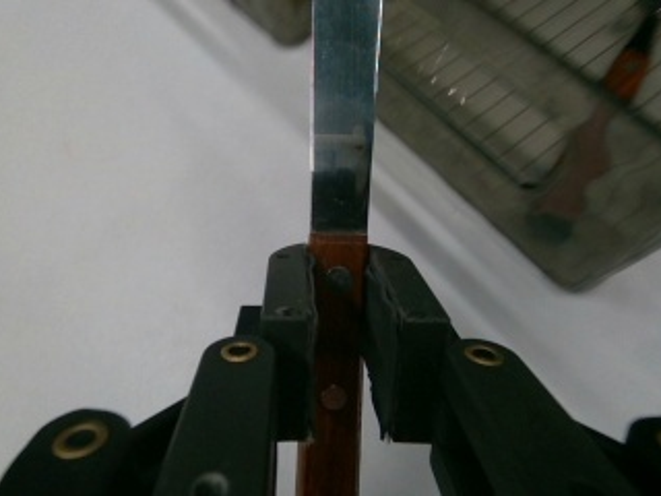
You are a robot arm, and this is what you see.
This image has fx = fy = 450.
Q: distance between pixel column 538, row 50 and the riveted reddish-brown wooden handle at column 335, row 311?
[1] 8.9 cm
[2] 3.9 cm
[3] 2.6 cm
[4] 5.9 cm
1
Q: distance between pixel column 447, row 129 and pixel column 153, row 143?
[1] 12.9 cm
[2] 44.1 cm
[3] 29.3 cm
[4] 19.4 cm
1
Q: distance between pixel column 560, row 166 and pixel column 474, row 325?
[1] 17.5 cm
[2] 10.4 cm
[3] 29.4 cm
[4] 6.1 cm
4
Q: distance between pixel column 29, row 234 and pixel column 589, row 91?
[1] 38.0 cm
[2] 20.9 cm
2
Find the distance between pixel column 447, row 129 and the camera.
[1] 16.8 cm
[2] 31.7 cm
1
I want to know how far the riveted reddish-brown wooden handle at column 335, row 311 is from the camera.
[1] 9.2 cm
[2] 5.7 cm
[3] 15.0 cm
1
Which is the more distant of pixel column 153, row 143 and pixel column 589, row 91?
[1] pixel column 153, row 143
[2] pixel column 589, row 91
1
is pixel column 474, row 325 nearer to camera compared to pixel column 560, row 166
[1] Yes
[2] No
2
